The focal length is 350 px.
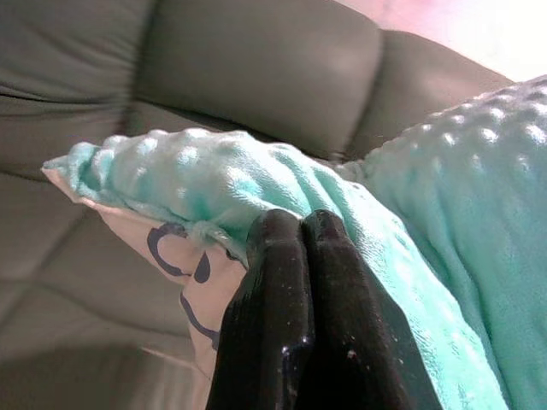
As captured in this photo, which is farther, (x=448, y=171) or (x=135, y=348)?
(x=135, y=348)

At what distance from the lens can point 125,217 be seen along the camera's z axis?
14.9 centimetres

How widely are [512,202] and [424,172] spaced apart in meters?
0.050

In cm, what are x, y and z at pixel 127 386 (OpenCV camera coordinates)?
(-19.7, 23.7, 44.9)

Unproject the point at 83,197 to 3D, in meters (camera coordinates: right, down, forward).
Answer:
(-0.087, -0.004, 0.154)

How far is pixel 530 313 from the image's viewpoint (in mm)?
132

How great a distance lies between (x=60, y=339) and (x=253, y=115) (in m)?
0.600

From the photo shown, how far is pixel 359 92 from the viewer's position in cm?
83.8

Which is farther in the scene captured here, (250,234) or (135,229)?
(135,229)

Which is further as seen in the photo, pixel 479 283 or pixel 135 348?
pixel 135 348

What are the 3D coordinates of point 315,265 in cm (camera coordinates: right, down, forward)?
(0.8, 1.2, 7.2)

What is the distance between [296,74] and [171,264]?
0.739 m

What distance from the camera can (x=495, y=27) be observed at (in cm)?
98.3

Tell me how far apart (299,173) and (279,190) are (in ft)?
0.045

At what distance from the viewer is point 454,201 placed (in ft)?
0.546

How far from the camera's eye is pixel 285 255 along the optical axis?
71 mm

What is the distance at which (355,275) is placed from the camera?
0.219ft

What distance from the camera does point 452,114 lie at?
0.733ft

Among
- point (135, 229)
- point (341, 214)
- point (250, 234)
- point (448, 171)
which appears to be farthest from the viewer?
point (448, 171)

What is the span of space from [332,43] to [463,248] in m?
0.768

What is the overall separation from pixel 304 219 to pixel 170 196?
0.058 metres

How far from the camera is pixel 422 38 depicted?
901 millimetres

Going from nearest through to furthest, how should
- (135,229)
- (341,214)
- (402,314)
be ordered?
(402,314) → (341,214) → (135,229)
